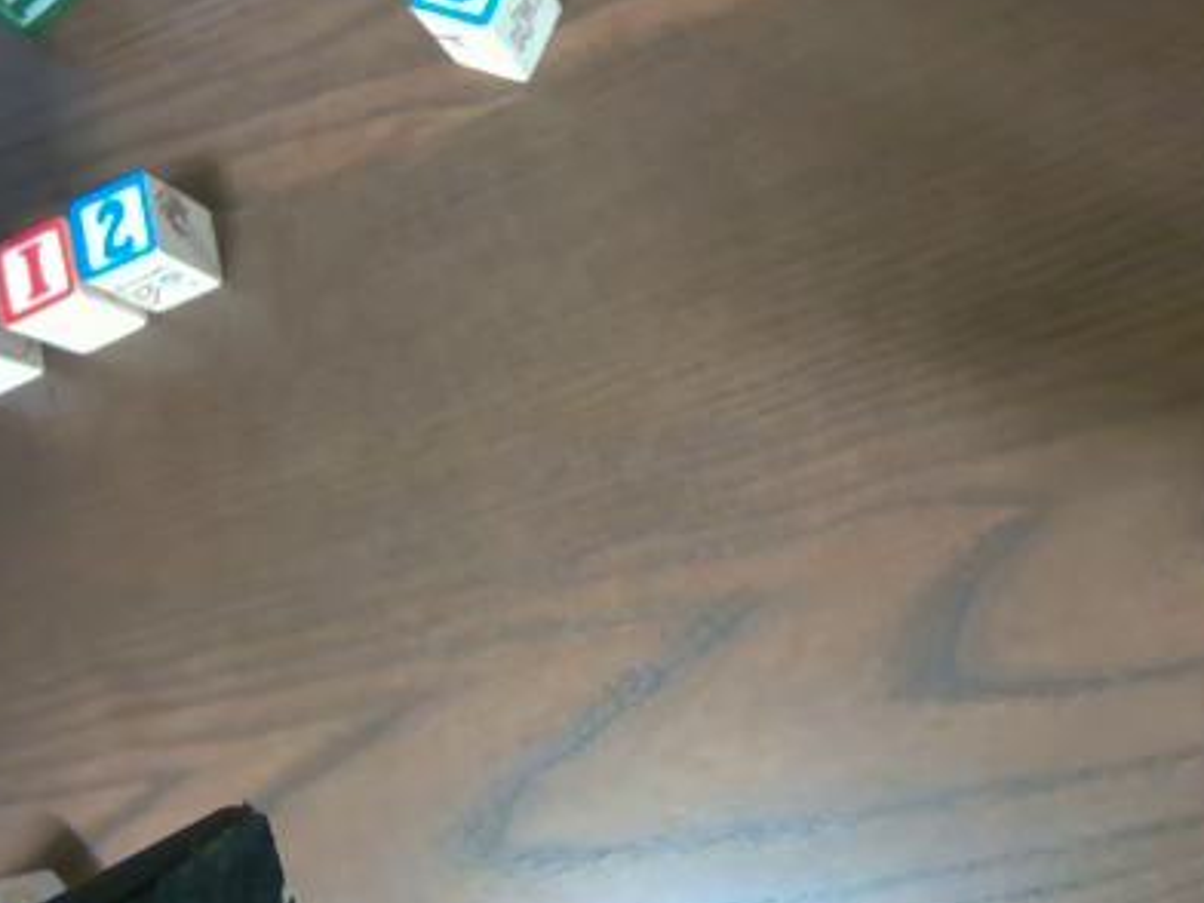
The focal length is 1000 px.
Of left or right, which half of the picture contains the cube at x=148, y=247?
left
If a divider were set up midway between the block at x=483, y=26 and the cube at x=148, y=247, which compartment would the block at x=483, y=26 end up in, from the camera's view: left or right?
right
